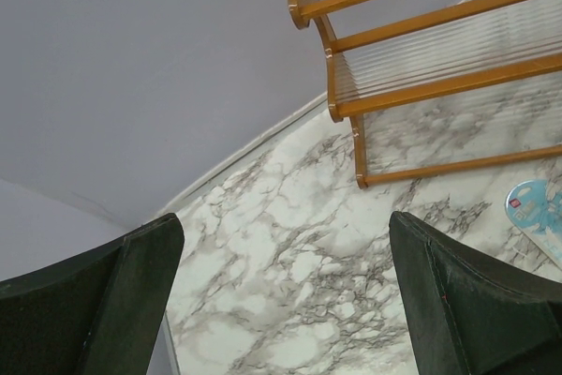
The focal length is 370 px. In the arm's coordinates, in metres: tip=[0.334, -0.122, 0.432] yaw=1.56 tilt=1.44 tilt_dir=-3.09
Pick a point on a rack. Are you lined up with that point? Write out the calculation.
Rack: at (490, 76)
Where the gripper would land if lowered straight down: (417, 341)
Offset right in the picture: about 0.149 m
Offset up in the picture: about 0.263 m
Picture right, in the arm's axes = (cos(yaw), sin(yaw)) = (cos(1.56), sin(1.56)) = (0.011, 1.000)
Picture up, in the arm's axes = (-sin(yaw), cos(yaw)) = (-1.000, 0.011)
Move = offset right * picture right + offset up * picture up = 0.149 * (0.011, 1.000) + 0.263 * (-1.000, 0.011) = (-0.261, 0.152) m
Goal = tip + move = (0.334, -0.122) + (-0.261, 0.152) = (0.073, 0.030) m
Distance to move = sqrt((-0.261)^2 + 0.152^2) = 0.302 m
Lined up (within 0.02 m)? 0.302 >= 0.02, so no
